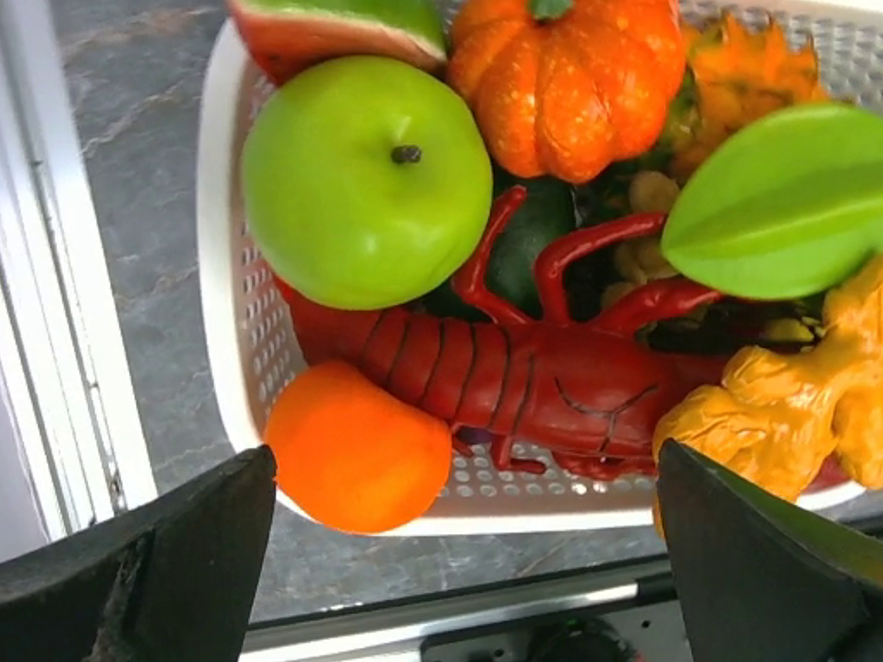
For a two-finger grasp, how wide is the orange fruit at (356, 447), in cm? 7.3 cm.
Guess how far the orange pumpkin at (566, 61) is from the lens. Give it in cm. 20.7 cm.
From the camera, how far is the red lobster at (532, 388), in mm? 259 mm.
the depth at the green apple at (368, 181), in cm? 19.5 cm.
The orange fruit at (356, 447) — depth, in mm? 247 mm.
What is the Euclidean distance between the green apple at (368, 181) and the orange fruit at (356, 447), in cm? 9.8 cm.
